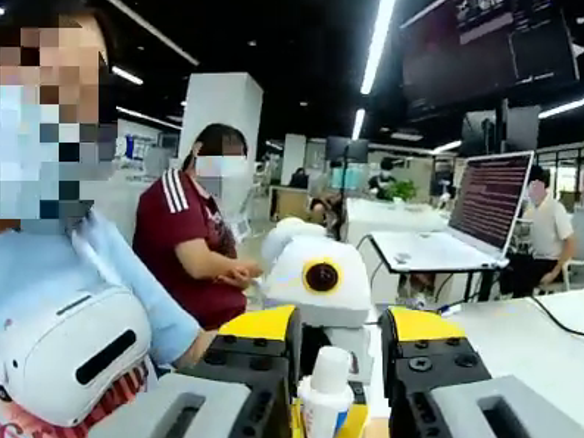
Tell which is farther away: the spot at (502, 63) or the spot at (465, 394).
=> The spot at (502, 63)
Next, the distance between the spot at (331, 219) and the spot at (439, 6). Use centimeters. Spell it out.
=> Three hundred fifty-six centimetres
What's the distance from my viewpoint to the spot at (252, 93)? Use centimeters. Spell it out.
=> Four hundred fifty-six centimetres
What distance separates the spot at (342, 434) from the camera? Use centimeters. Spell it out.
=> Thirteen centimetres
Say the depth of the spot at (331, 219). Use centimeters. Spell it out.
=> Four hundred fifteen centimetres
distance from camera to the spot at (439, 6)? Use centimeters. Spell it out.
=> Sixty-five centimetres
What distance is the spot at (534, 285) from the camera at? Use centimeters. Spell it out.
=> One hundred sixty-two centimetres
